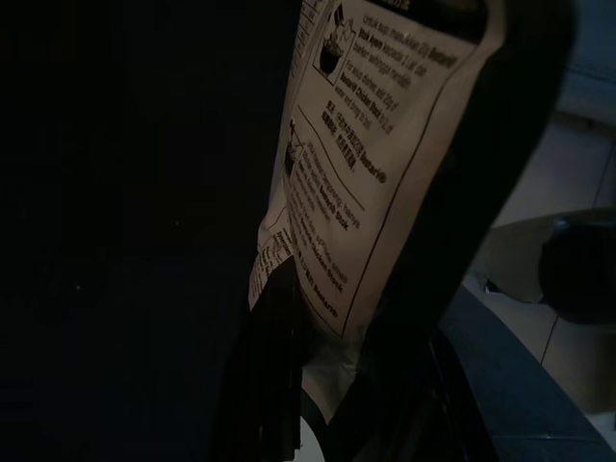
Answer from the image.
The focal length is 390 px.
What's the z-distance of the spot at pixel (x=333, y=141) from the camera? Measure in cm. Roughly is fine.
7 cm
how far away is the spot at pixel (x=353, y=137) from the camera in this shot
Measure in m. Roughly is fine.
0.06 m
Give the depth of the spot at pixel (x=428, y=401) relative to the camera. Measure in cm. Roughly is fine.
7 cm
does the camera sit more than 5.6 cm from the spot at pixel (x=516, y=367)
Yes
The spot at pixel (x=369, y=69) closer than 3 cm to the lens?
No
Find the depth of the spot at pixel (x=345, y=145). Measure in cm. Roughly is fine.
6 cm
